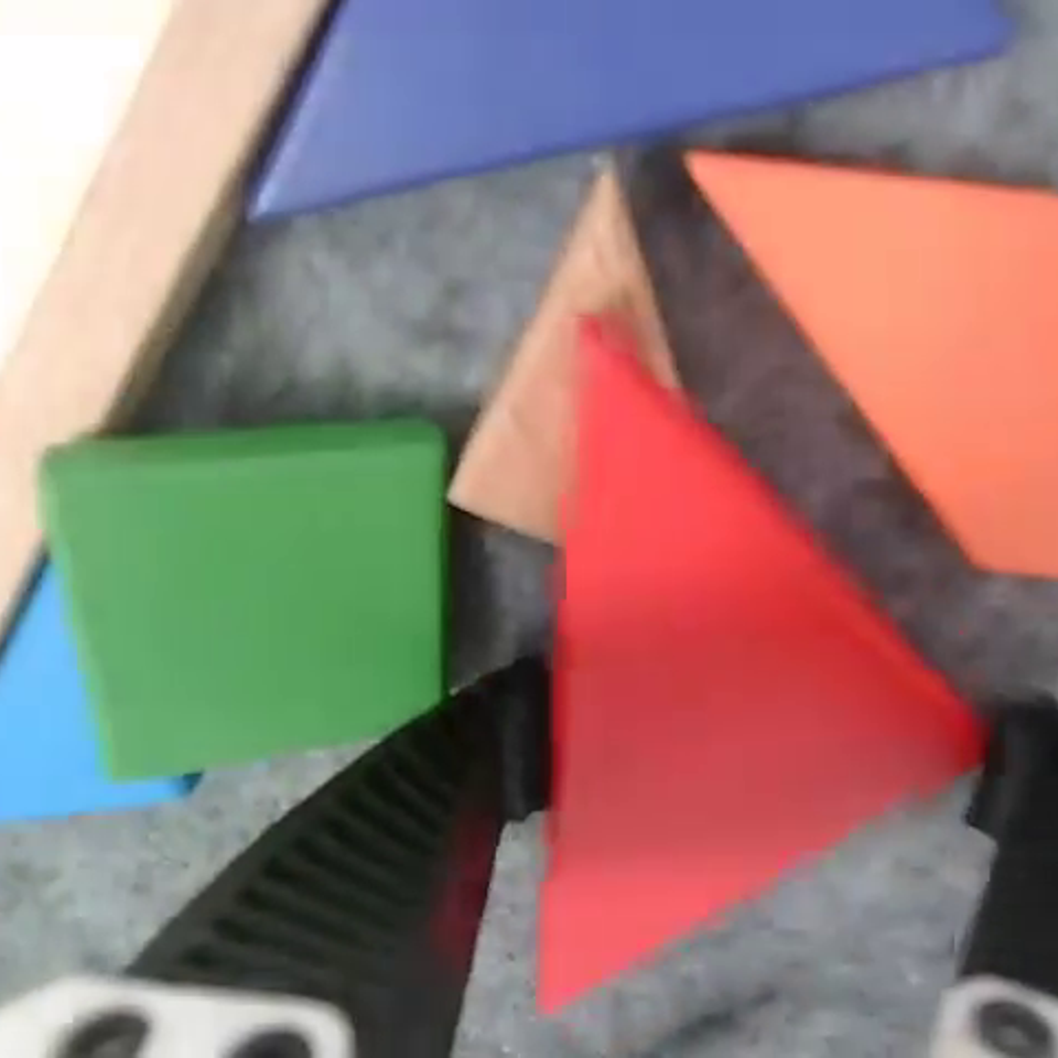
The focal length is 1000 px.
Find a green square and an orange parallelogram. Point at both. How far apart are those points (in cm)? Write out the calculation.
Green square: at (250, 585), depth ≈ 9.9 cm
Orange parallelogram: at (999, 364), depth ≈ 9.0 cm
Offset across the image ≈ 7.3 cm
Depth offset = 9.9 − 9.0 = 0.9 cm
Distance = √(offset across the image² + depth offset²) = √(7.3² + 0.9²) = 7.4 cm
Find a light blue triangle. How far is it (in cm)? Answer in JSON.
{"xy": [18, 728], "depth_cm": 11.1}
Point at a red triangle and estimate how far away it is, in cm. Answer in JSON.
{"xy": [713, 640], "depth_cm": 10.4}
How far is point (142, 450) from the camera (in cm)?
9.3
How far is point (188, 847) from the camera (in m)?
0.128
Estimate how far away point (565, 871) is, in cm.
11.7
